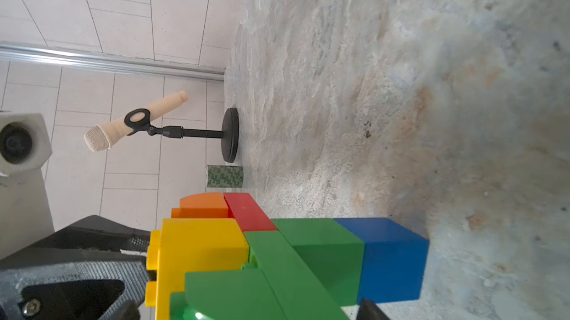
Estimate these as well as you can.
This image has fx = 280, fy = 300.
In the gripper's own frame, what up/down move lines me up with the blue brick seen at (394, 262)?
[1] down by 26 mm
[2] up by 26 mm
1
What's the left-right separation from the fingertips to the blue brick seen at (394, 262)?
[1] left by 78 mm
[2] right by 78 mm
2
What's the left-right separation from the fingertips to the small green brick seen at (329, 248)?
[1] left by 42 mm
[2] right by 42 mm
2
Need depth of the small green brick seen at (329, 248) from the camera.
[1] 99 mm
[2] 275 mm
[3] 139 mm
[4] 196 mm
3
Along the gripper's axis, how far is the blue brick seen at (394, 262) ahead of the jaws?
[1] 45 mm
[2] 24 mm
1
